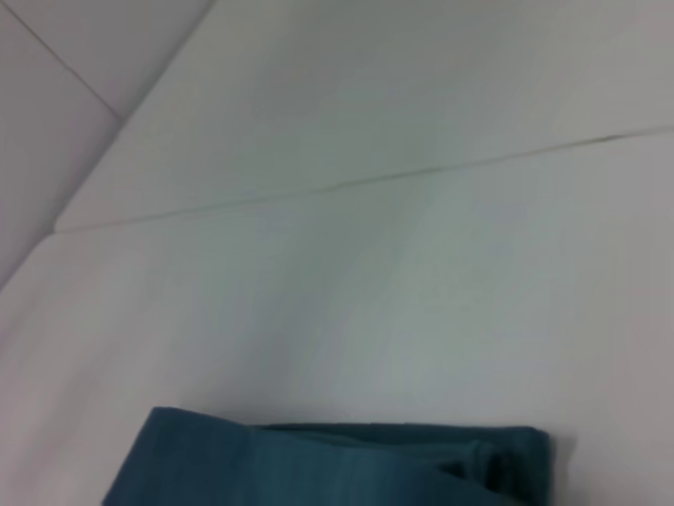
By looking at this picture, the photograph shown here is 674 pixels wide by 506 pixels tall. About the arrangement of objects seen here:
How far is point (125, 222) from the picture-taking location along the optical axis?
69.2 cm

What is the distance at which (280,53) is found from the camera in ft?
2.430

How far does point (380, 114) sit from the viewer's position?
520 millimetres

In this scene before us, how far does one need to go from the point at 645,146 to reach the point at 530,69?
12.8 centimetres

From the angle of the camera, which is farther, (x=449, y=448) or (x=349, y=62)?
(x=349, y=62)

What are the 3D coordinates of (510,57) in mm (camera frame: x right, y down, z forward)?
(121, -144, 464)

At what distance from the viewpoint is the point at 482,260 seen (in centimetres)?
35.3

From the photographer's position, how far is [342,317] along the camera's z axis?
1.280 ft

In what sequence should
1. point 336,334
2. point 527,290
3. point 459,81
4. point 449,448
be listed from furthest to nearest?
1. point 459,81
2. point 336,334
3. point 527,290
4. point 449,448

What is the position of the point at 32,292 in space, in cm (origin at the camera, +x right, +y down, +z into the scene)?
(-34.8, 4.1, 72.1)

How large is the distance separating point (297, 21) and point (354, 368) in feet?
1.793

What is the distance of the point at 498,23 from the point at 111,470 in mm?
432

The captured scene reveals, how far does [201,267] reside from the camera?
0.532m

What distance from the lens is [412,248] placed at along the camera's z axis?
1.290 feet

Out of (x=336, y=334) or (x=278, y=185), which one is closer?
(x=336, y=334)

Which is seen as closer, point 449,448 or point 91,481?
point 449,448

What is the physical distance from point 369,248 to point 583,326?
0.161 m

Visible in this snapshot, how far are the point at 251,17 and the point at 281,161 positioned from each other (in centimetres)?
41.4

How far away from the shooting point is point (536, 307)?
0.313m

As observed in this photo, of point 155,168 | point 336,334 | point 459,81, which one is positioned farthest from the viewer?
point 155,168

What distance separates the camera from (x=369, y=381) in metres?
0.345

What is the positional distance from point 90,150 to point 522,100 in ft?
2.211

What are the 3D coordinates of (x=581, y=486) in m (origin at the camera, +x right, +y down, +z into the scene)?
(0.092, 0.088, 0.248)
